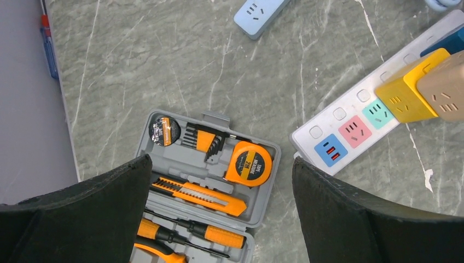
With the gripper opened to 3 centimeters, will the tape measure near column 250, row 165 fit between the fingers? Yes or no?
No
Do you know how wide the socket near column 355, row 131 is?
3.4 centimeters
